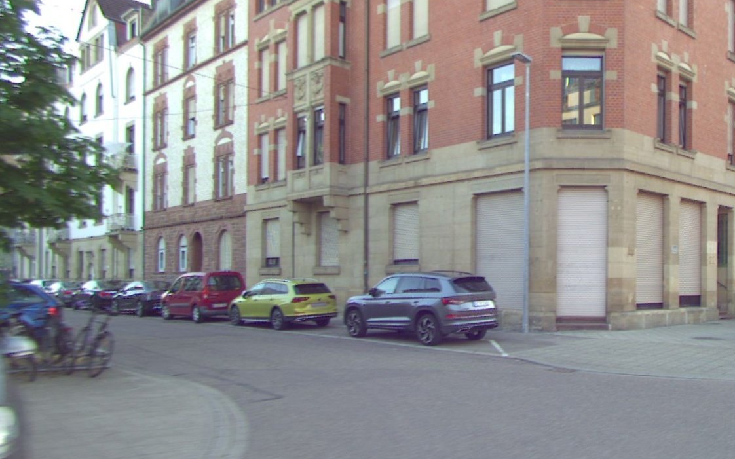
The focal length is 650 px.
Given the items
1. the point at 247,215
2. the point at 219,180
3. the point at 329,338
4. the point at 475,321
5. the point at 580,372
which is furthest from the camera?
the point at 219,180

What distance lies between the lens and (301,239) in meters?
26.1

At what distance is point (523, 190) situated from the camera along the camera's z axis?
18.0 metres

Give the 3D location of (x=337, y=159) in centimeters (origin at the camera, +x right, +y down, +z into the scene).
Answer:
(-100, -237, 2355)

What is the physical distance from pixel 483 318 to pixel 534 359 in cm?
259

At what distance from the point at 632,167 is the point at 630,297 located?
3413 mm

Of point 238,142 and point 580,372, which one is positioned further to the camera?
point 238,142

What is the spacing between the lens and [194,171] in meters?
34.1

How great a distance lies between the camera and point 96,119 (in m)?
45.2

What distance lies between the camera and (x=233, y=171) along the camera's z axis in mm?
30911

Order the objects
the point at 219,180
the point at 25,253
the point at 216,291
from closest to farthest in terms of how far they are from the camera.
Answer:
1. the point at 216,291
2. the point at 219,180
3. the point at 25,253

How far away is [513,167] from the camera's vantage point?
17876mm

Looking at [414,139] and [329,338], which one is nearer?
[329,338]

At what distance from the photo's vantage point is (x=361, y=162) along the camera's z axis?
2327cm

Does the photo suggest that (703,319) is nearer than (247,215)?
Yes

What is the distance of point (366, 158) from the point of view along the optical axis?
23022 millimetres

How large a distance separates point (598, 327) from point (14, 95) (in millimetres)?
13603

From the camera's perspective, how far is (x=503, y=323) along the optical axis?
1787 centimetres

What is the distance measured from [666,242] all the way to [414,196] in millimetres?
7935

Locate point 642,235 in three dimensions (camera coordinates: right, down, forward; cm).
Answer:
(780, 14, 1767)

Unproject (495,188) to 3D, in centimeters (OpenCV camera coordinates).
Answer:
(372, -115, 1860)

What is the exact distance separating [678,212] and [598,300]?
4.15 metres

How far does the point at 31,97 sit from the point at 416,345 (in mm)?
8684
